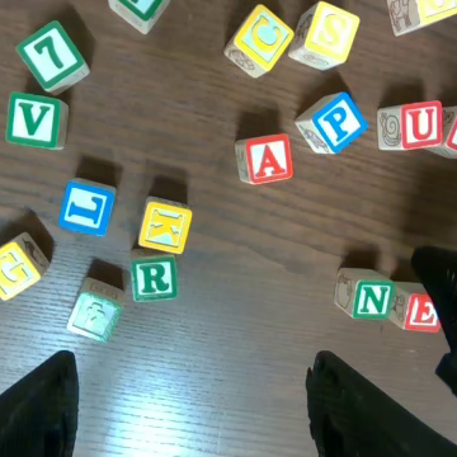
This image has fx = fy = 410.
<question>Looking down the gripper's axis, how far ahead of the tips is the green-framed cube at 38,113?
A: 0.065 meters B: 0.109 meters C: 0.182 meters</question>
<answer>C</answer>
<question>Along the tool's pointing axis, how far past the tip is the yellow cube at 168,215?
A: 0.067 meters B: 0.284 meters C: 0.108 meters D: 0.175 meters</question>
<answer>D</answer>
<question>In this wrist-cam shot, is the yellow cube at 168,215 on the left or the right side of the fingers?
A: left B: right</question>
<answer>A</answer>
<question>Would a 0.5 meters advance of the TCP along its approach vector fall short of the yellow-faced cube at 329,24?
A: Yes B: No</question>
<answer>B</answer>
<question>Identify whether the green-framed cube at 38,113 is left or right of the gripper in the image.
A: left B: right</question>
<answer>A</answer>
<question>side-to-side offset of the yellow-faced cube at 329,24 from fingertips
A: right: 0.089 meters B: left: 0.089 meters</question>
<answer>A</answer>
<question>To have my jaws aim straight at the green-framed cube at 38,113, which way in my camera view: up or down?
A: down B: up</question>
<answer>B</answer>
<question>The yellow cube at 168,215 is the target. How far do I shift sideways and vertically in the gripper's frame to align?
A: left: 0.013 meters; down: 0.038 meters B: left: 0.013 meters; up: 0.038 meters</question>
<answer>A</answer>
